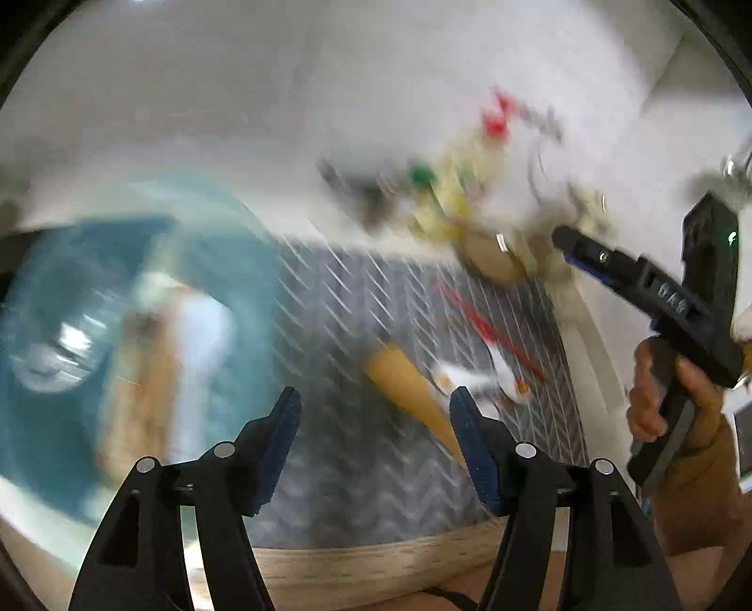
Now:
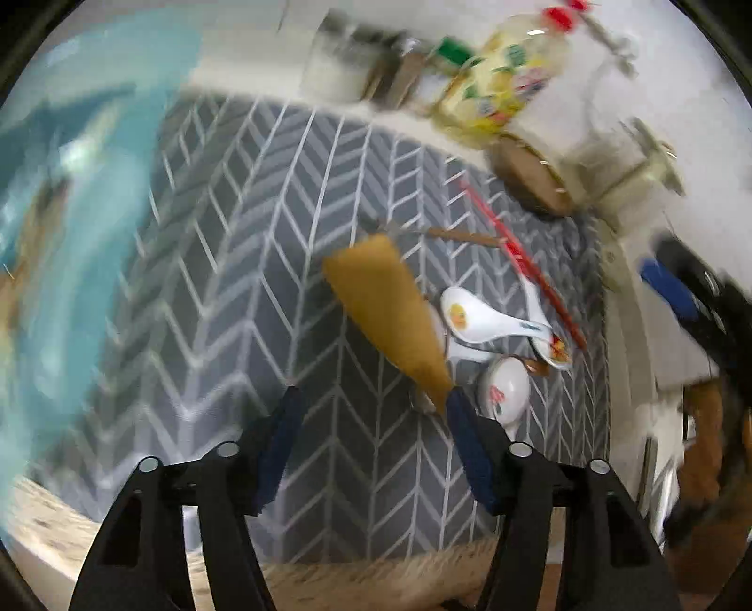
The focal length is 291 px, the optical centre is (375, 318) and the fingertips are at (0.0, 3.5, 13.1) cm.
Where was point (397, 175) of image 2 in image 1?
[390, 287]
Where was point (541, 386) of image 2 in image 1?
[513, 415]
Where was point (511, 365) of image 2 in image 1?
[486, 405]
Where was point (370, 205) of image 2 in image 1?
[376, 315]
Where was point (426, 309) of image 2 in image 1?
[423, 381]
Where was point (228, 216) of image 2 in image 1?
[291, 337]
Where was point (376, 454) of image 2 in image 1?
[408, 468]
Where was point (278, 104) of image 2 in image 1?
[298, 243]
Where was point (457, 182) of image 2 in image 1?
[432, 281]
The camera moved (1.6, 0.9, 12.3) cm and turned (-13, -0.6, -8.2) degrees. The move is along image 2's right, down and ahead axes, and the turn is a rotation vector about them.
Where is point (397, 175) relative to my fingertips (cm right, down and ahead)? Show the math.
Same point in image 1: (390, 287)
Lens distortion: too large to triangulate
Depth by eye ≈ 23.5 cm
Right of the camera ≈ 1.9 cm
Down from the camera ≈ -12.6 cm
Offset = (right, down, depth) - fingertips = (1.9, -12.6, 23.5) - (0.0, 3.5, 13.1) = (1.9, -16.1, 10.4) cm
Between the fingers? no
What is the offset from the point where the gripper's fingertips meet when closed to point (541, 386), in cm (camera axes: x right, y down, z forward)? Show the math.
Same point in image 1: (513, 415)
Lens distortion: too large to triangulate
Depth by eye ≈ 22.9 cm
Right of the camera ≈ 15.1 cm
Down from the camera ≈ 6.2 cm
Offset = (right, down, depth) - fingertips = (15.1, 6.2, 22.9) - (0.0, 3.5, 13.1) = (15.1, 2.7, 9.8) cm
Between the fingers? no
